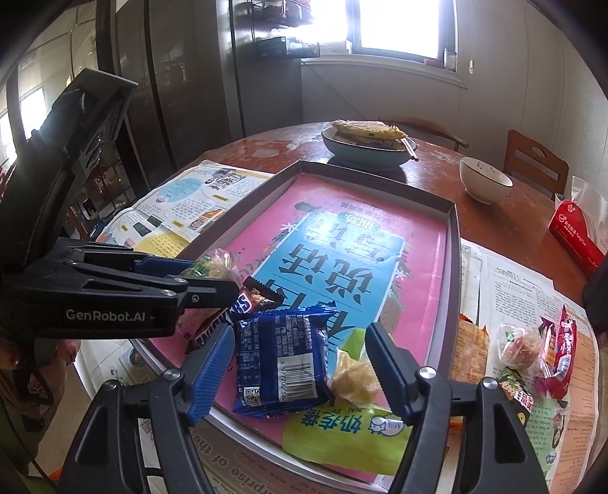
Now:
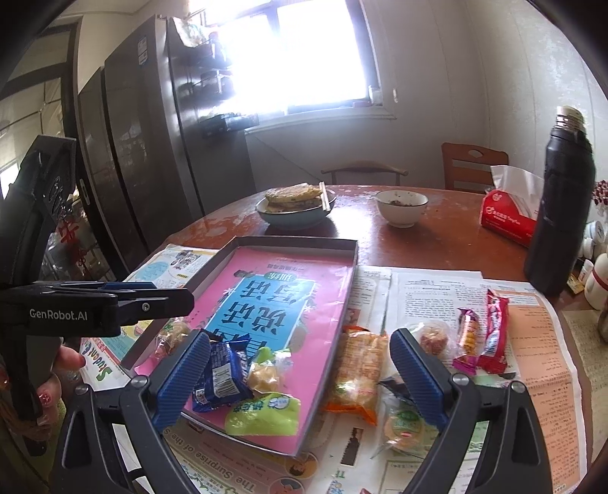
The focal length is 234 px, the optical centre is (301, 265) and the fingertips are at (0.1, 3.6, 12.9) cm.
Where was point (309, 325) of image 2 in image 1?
[404, 299]
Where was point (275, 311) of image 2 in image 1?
[357, 269]
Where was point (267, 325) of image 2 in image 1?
[348, 288]
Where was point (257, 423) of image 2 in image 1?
[348, 452]
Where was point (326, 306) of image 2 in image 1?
[421, 276]
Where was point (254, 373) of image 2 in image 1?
[348, 374]
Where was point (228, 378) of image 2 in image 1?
[309, 380]
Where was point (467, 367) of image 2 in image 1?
[543, 388]
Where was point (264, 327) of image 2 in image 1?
[343, 290]
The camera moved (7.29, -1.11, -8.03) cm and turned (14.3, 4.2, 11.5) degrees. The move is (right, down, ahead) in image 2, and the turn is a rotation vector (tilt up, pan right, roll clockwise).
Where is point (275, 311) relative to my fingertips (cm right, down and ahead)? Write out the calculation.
Same point in image 1: (357, 269)
Lens distortion: small
Without the rotation = (357, 269) rotated by (-14.3, -4.2, -11.5) degrees = (346, 318)
Shift in x = 346 - 275 = 71 px
Pixels from centre = 346 - 301 = 45 px
Depth = (focal length * move right - pixels from centre * move ahead) / shift = (234 * 7.29 - 45 * (-8.03)) / 71 = (1705.86 - (-361.35)) / 71 = 2067.21 / 71 = 29.1 cm
Right of the camera ≈ -3.3 cm
Down from the camera ≈ 5.9 cm
Offset = (right, down, depth) - fingertips = (-3.3, 5.9, 29.1) - (0.1, 3.6, 12.9) = (-3.4, 2.3, 16.2) cm
Would the fingertips close on that exact spot? no
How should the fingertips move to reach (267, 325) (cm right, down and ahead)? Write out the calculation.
Same point in image 1: (348, 288)
Lens distortion: small
Without the rotation = (348, 288) rotated by (-14.3, -4.2, -11.5) degrees = (342, 340)
Shift in x = 342 - 267 = 75 px
Pixels from centre = 342 - 301 = 41 px
Depth = (focal length * move right - pixels from centre * move ahead) / shift = (234 * 7.29 - 41 * (-8.03)) / 75 = (1705.86 - (-329.23)) / 75 = 2035.09 / 75 = 27.1 cm
Right of the camera ≈ -4.0 cm
Down from the camera ≈ 7.2 cm
Offset = (right, down, depth) - fingertips = (-4.0, 7.2, 27.1) - (0.1, 3.6, 12.9) = (-4.1, 3.6, 14.2) cm
Would the fingertips close on that exact spot? no
